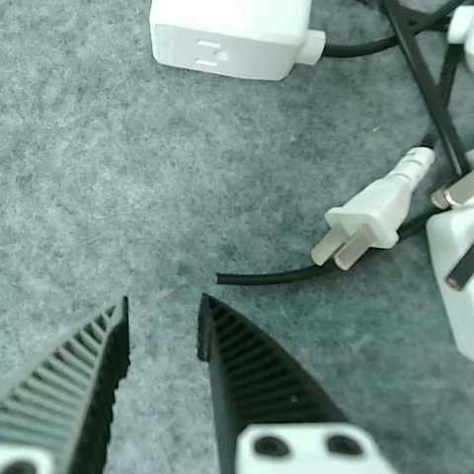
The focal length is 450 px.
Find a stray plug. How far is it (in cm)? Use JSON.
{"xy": [364, 212], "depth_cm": 12.6}
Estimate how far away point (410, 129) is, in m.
0.144
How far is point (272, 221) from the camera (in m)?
0.143
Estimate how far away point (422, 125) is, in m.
0.144
